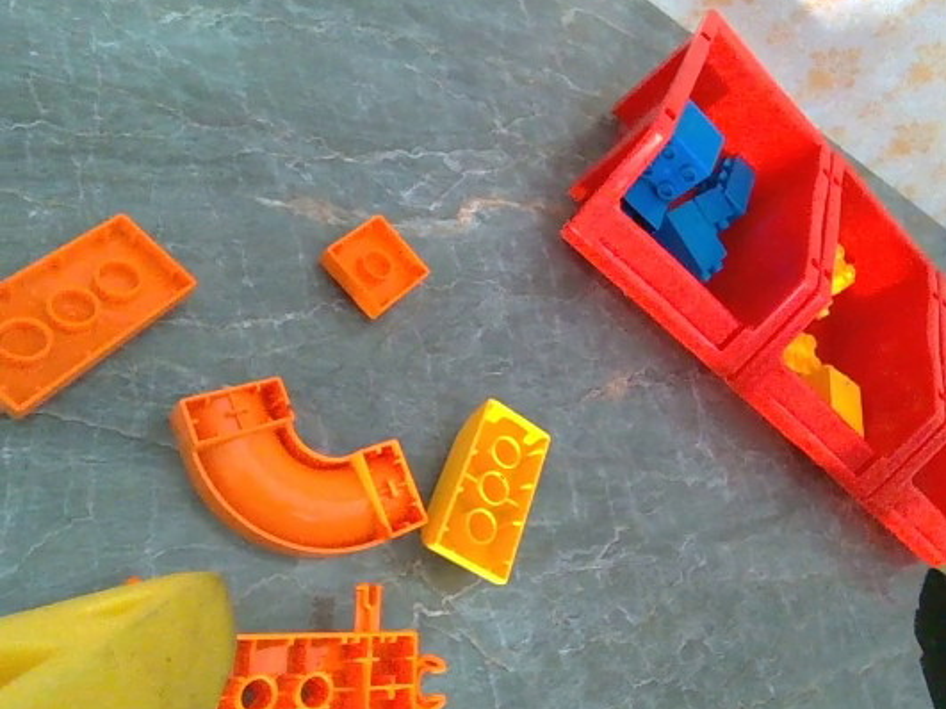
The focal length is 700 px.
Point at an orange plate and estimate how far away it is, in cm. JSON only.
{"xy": [73, 307], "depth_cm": 20.8}
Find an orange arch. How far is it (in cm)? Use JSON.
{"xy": [287, 496], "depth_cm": 22.6}
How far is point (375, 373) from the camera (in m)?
0.275
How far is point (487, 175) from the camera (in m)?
0.355
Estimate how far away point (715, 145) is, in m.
0.377
